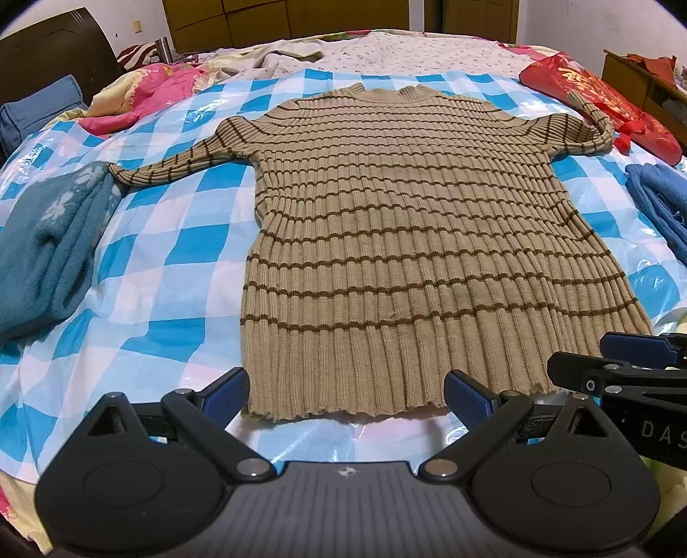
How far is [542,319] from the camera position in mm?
200

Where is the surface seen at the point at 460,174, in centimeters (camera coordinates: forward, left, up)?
(31.4, -12.4, 13.6)

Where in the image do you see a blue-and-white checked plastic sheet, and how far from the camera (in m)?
(172, 266), 0.266 m

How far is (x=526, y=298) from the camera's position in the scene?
0.21 meters

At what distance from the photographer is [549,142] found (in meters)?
0.35

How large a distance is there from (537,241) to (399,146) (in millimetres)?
202

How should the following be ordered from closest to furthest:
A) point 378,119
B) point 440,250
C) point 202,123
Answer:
point 440,250
point 378,119
point 202,123

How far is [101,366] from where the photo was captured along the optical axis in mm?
172

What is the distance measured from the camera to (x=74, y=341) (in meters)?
0.20

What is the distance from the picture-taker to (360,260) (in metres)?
0.25

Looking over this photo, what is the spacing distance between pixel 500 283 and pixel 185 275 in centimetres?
26.0

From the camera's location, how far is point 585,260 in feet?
0.76

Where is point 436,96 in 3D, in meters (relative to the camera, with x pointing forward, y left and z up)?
(0.448, -0.152, 0.345)

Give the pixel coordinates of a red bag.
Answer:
(601,103)

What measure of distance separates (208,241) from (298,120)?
0.827ft

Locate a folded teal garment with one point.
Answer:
(47, 245)

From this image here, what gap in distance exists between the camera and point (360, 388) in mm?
186

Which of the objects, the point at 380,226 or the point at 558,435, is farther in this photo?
the point at 380,226

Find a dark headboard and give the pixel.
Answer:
[52, 52]

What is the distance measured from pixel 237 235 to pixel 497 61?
0.92 meters
